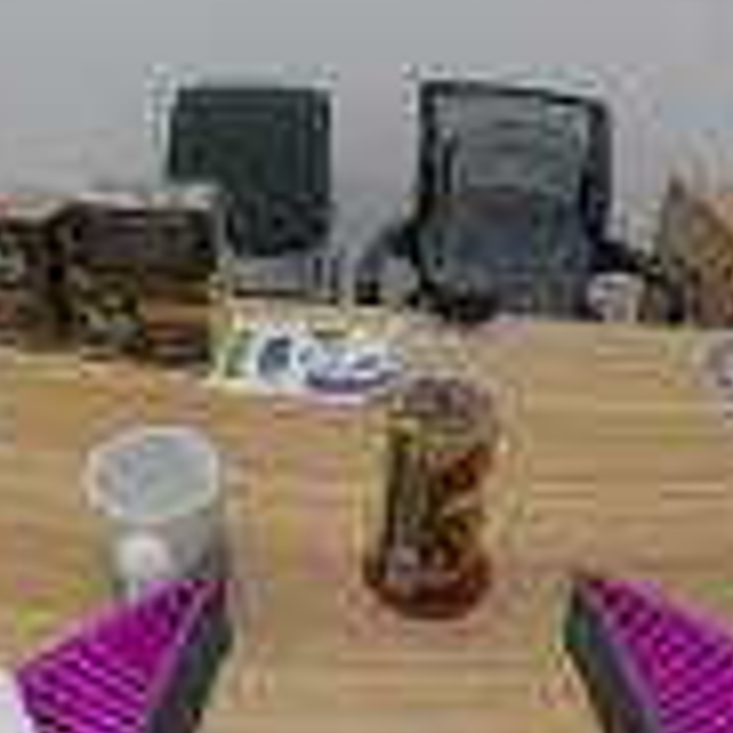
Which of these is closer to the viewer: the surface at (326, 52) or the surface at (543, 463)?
The surface at (543, 463)

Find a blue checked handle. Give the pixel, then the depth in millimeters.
The camera can't see the blue checked handle from here.

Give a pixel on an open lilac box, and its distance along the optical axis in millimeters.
I can't tell, because I don't see any open lilac box.

